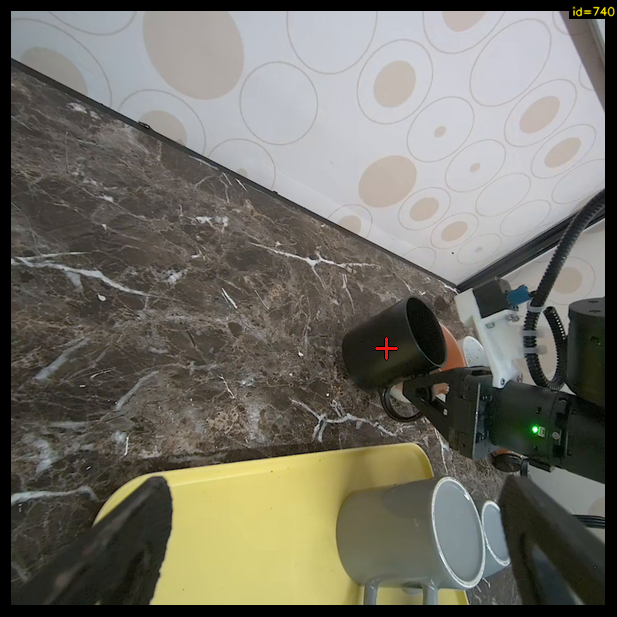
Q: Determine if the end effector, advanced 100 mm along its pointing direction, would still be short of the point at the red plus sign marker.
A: Yes
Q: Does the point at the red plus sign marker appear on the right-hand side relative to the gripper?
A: Yes
